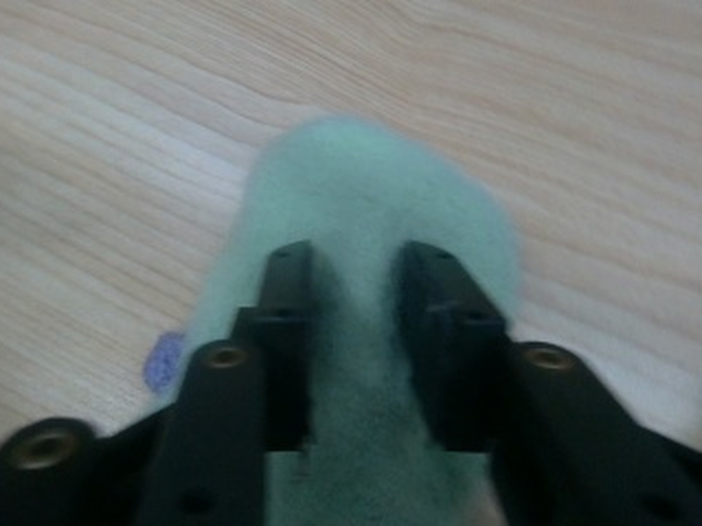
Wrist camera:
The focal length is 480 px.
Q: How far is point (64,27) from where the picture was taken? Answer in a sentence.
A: From the viewpoint of this photo, point (64,27) is 151 mm away.
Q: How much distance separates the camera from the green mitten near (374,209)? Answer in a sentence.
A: Looking through the camera, the green mitten near (374,209) is about 97 mm away.
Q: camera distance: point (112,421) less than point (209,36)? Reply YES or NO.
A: YES
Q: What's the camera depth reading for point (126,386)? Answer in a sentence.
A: The distance between the lens and point (126,386) is 110 mm.
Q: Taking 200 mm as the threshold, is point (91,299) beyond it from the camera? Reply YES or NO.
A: NO
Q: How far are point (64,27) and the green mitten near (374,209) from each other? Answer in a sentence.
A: The 3D distance between point (64,27) and the green mitten near (374,209) comes to 133 mm.
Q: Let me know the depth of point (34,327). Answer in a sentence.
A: Seen from the camera, point (34,327) lies at a depth of 114 mm.
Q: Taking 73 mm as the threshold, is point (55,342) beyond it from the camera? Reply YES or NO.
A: YES
